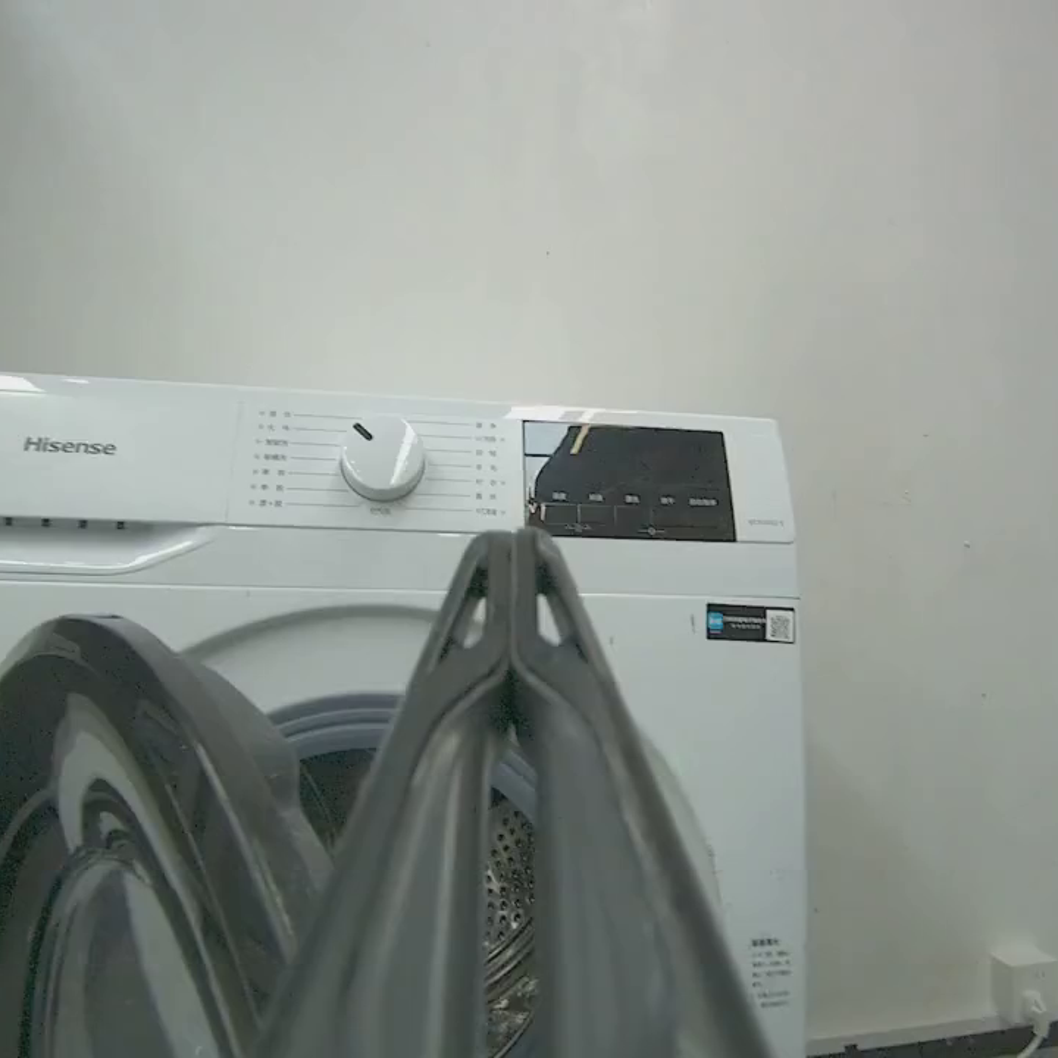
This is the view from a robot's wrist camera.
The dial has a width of 5.7 cm.
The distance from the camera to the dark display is 51.4 cm.
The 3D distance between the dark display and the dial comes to 17.5 cm.
